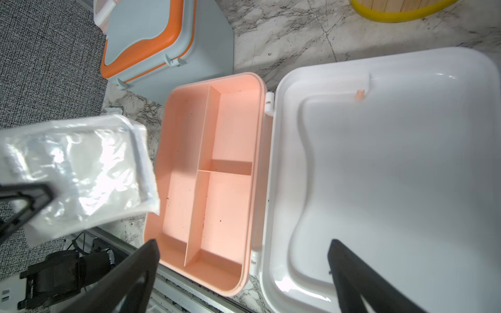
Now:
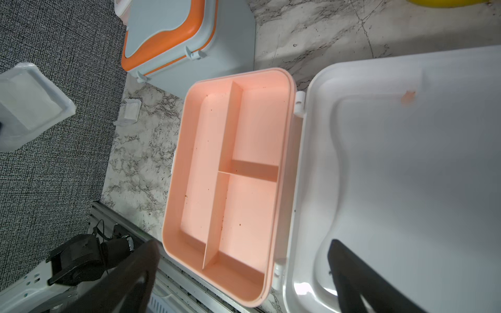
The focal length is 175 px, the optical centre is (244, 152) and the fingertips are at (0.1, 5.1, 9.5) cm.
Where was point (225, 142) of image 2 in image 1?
[205, 143]
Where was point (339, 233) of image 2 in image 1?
[309, 221]
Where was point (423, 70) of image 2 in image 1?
[369, 72]
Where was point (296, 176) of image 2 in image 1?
[269, 170]
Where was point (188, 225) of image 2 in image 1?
[170, 227]
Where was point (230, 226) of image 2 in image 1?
[211, 223]
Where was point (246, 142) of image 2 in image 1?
[223, 142]
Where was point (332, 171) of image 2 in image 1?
[301, 165]
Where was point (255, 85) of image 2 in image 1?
[231, 89]
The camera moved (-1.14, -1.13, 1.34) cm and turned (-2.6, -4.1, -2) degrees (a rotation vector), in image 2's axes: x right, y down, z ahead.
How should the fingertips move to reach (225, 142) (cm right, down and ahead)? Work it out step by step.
Match in image 1: (205, 143)
Lens distortion: small
Without the rotation = (205, 143) rotated by (2.6, 4.1, 2) degrees = (218, 134)
Parallax in y = 134 − 142 = -8 px, too small to triangulate
Depth by eye ≈ 21.4 cm
Right of the camera = (x − centre x) × depth ÷ focal length = (225 − 244) × 21.4 ÷ 175 = -2.3 cm
Down from the camera = (y − centre y) × depth ÷ focal length = (142 − 152) × 21.4 ÷ 175 = -1.2 cm
Offset = (right, down, depth) − fingertips = (-2.3, -1.2, 21.4) − (0.1, 5.1, 9.5) = (-2.4, -6.3, 11.9) cm
If I closed now, would that point be between the fingertips? no
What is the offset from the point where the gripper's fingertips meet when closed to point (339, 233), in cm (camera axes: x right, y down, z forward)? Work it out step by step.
Match in image 1: (309, 221)
Lens distortion: small
Without the rotation = (309, 221) rotated by (2.6, 4.1, 2) degrees = (320, 216)
Parallax in x = 320 − 339 = -19 px
Pixels from centre = 320 − 244 = 76 px
Depth = (focal length × move right − pixels from centre × move ahead) ÷ parallax = (175 × (-1.14) − 76 × 1.34) ÷ (-19) = (-199.5 − 101.84) ÷ (-19) = -301.34 ÷ (-19) = 15.9 cm
Right of the camera ≈ 8.7 cm
Down from the camera ≈ 6.9 cm
Offset = (right, down, depth) − fingertips = (8.7, 6.9, 15.9) − (0.1, 5.1, 9.5) = (8.6, 1.8, 6.4) cm
If I closed now, would that point be between the fingertips? no
